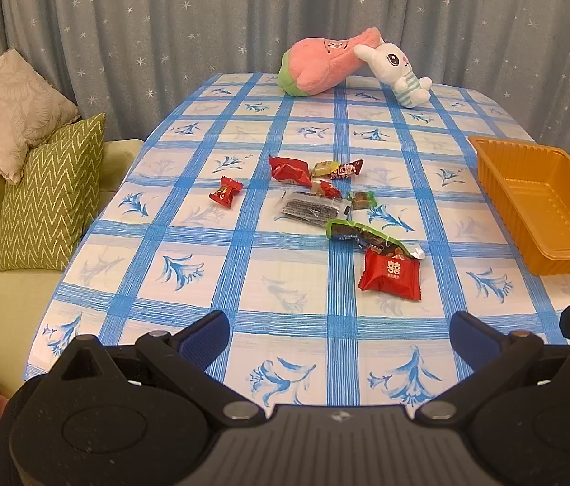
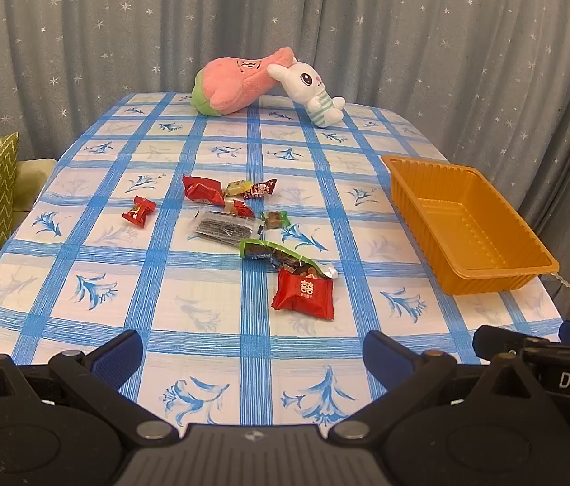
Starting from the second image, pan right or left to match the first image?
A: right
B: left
B
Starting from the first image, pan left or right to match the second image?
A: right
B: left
A
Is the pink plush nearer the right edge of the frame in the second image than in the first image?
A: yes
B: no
B
